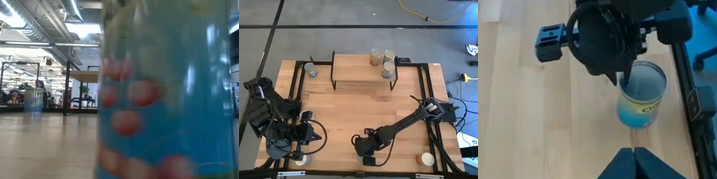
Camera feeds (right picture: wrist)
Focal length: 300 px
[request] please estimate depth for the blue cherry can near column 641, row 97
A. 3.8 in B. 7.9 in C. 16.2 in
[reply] C
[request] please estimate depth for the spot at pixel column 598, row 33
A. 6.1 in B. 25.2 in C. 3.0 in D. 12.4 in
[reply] D
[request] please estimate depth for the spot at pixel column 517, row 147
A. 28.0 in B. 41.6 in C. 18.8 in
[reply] C
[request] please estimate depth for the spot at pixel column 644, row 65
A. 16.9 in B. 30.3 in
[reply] A
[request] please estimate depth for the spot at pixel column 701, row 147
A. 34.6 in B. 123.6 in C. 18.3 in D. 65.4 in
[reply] C
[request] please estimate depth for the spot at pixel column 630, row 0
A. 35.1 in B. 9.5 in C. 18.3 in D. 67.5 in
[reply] B
